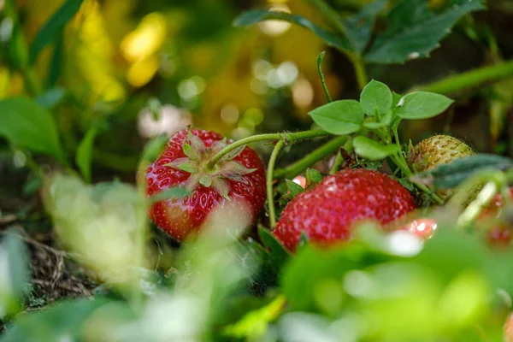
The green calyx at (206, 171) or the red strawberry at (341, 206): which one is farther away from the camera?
I think the green calyx.
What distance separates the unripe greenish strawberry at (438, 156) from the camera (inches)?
That's 10.1in.
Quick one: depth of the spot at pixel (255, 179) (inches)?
I'd estimate 10.9in.
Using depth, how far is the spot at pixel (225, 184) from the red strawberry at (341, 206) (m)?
Somewhere around 0.047m.
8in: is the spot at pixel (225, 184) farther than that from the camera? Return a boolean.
True
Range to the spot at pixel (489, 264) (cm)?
Somewhere near 18.7cm.
